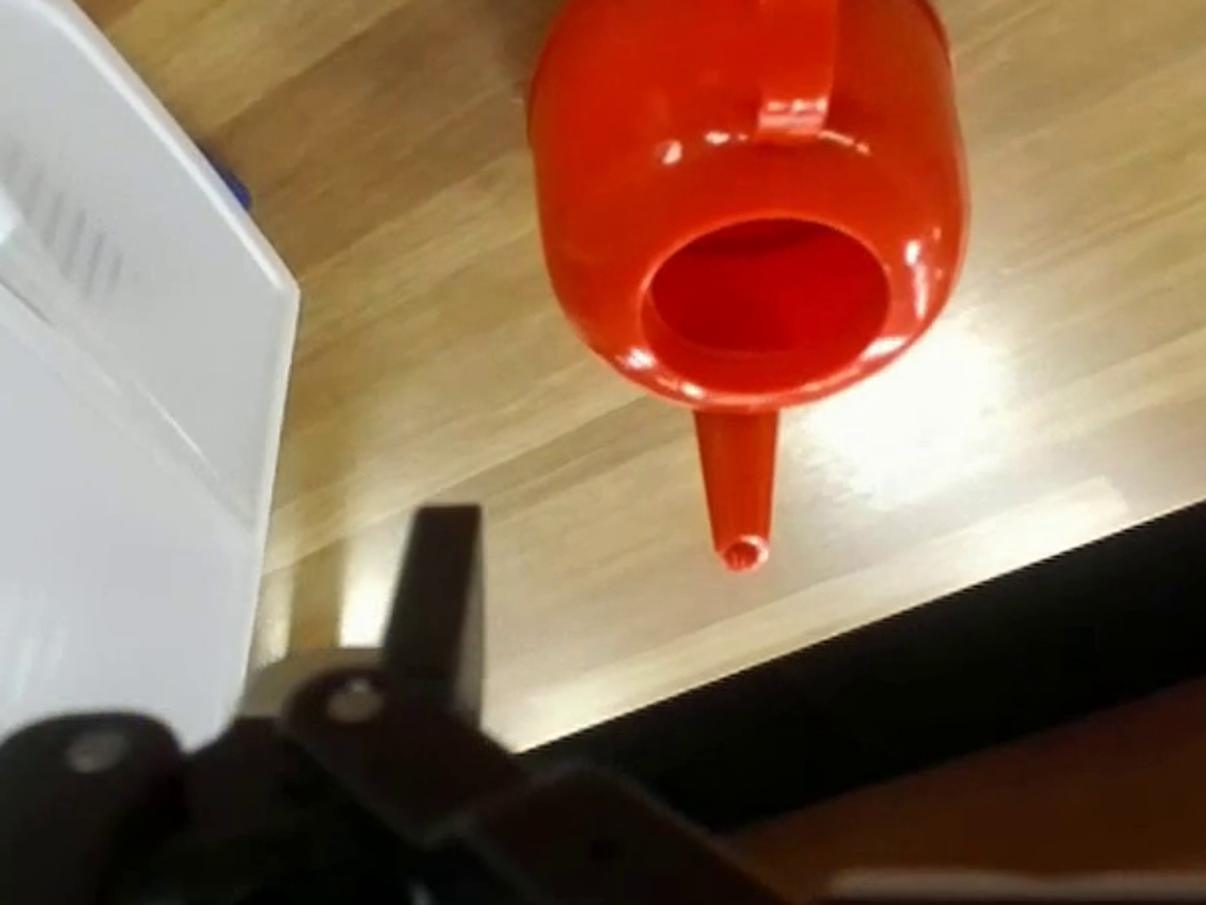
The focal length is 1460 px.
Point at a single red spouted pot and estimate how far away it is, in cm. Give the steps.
Pixel: (715, 181)
Endpoints: (570, 321), (953, 80)
Size in pixels = sqrt((953 - 570)**2 + (321 - 80)**2) = 453 px
Real size ~ 10.9 cm
Depth = focal length * real size / size in pixels = 1460 * 10.9 / 453 = 35.1 cm
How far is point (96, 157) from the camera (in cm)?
31.0
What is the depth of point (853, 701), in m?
2.35
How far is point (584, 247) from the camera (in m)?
0.34
